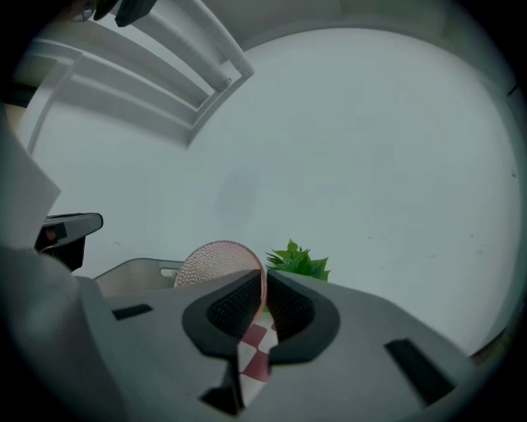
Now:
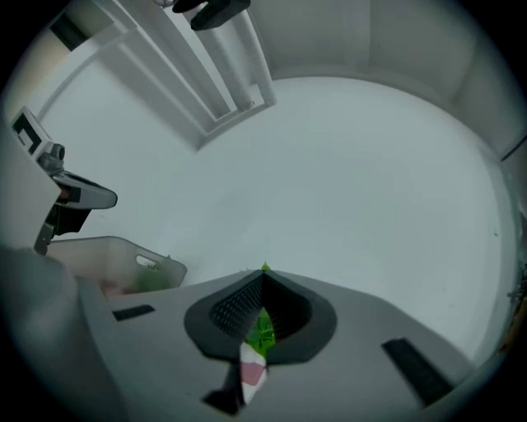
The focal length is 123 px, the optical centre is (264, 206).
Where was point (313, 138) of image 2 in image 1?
[305, 96]
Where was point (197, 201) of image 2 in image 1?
[202, 196]
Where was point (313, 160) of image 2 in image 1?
[312, 119]
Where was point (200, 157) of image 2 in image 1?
[192, 152]
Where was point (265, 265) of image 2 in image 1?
[291, 242]
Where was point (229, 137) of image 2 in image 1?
[215, 121]
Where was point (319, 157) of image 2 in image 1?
[317, 114]
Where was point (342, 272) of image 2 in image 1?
[370, 234]
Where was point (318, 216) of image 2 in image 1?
[332, 179]
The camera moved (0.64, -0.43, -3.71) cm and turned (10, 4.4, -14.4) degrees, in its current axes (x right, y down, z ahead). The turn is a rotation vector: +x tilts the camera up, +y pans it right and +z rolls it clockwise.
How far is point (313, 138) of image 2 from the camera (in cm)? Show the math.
Match in image 1: (305, 96)
Lens distortion: too large to triangulate
Depth ~ 55.5 cm
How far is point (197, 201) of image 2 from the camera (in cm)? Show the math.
Match in image 1: (202, 196)
Lens distortion: small
Without the rotation = (202, 196) rotated by (-10, -4.4, 14.4) degrees = (192, 200)
Disparity in x = 192 - 197 = -5 px, too small to triangulate
Depth ~ 66.0 cm
